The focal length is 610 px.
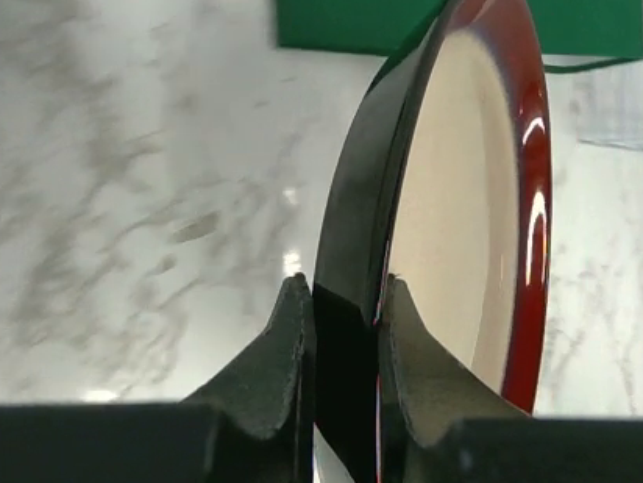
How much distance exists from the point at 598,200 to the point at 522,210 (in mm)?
313

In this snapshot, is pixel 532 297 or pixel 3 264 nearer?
pixel 3 264

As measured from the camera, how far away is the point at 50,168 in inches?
9.90

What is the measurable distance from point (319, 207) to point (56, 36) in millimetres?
151

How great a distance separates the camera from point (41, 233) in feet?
0.823

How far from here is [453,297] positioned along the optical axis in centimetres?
22.4

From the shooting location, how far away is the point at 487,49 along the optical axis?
0.201m

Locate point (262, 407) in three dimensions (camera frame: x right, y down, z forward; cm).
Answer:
(-0.7, 2.1, 7.7)

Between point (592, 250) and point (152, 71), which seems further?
point (592, 250)

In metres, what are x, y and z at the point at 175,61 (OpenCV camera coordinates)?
(-0.067, -0.082, 0.281)

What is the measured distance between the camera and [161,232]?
0.924ft

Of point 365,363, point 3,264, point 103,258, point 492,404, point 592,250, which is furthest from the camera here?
point 592,250

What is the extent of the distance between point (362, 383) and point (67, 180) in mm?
188

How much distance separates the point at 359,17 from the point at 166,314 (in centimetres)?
18.5

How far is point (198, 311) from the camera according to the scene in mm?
296

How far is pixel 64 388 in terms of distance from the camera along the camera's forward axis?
0.260 m

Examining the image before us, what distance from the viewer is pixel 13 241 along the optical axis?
24.5 cm

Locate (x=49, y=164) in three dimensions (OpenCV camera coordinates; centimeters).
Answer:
(-10.9, -3.1, 25.1)

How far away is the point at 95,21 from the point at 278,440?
243 mm

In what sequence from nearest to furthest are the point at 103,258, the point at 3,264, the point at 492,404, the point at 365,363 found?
1. the point at 492,404
2. the point at 365,363
3. the point at 3,264
4. the point at 103,258

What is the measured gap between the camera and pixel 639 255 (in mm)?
585

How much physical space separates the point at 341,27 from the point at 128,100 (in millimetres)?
122

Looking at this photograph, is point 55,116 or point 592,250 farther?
point 592,250
